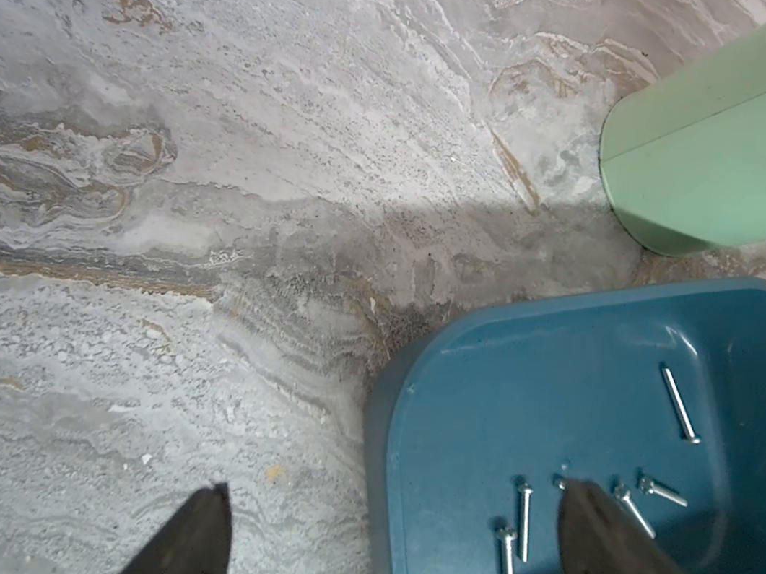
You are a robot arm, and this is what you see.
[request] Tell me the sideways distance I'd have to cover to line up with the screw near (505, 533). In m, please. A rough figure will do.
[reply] Looks like 0.05 meters right.
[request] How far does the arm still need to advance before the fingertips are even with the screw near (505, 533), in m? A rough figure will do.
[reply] I'd say 0.08 meters.
